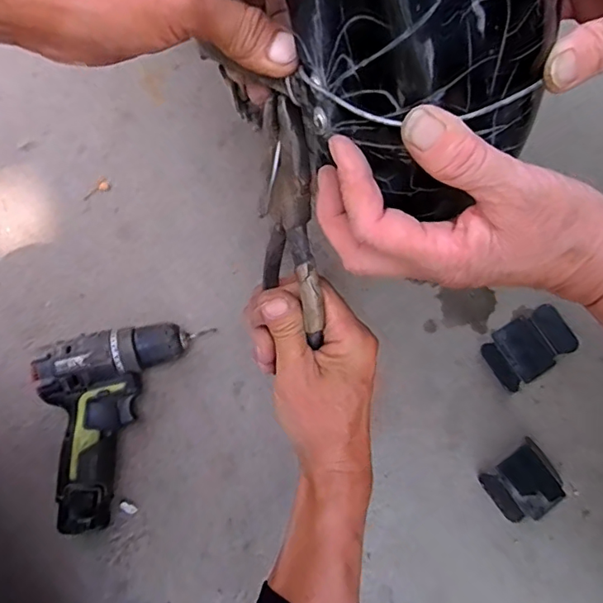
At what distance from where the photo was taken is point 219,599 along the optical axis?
492 millimetres

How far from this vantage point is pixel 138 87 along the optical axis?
58.5 cm

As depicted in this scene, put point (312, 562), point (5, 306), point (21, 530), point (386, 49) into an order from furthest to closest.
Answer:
point (5, 306), point (21, 530), point (312, 562), point (386, 49)

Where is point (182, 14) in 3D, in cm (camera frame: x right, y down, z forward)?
(-4.9, -12.0, 21.5)

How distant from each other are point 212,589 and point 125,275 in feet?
1.070

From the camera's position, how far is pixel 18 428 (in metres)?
0.521

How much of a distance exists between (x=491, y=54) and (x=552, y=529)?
47.5 cm

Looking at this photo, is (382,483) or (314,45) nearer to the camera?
(314,45)

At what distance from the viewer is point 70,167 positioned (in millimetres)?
573

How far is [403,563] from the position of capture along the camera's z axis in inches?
20.12

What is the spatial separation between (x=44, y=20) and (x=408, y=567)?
20.68 inches

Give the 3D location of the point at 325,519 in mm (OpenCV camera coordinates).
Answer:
(15, 138, 328)

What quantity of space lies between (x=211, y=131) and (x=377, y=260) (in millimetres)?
381

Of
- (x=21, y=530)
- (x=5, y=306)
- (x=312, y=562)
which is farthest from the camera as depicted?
(x=5, y=306)

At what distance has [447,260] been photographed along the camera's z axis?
23.4 cm

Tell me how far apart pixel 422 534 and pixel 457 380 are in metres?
0.158

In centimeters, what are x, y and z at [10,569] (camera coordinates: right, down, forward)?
(-27.7, 25.5, 49.1)

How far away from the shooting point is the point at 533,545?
0.504m

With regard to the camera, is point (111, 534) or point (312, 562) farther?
point (111, 534)

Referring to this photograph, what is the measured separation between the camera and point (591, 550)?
49.8cm

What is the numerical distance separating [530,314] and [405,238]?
36.5 centimetres

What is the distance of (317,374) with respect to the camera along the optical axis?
32.6 centimetres

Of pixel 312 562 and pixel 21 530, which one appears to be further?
pixel 21 530
